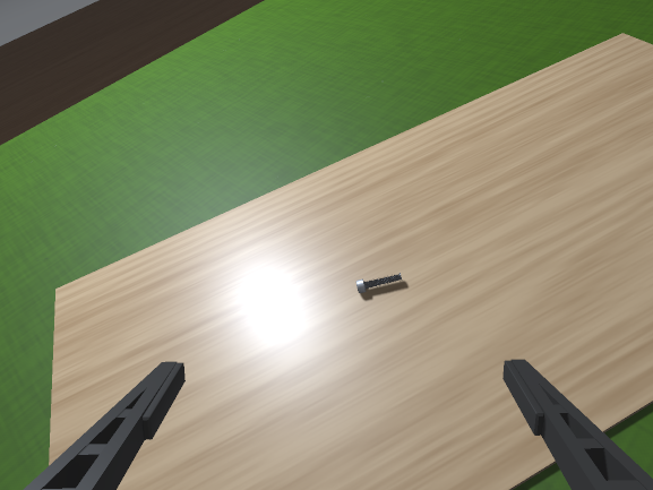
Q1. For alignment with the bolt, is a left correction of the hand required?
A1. No.

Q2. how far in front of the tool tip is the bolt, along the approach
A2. ~9.3 cm.

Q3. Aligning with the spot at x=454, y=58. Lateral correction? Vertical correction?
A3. 8.3 cm right and 10.2 cm up.

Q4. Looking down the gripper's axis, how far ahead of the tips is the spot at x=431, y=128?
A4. ~19.4 cm.

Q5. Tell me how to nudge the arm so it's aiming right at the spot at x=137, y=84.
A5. 19.4 cm left and 8.5 cm up.

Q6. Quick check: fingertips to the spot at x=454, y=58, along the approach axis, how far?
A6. ~26.9 cm.

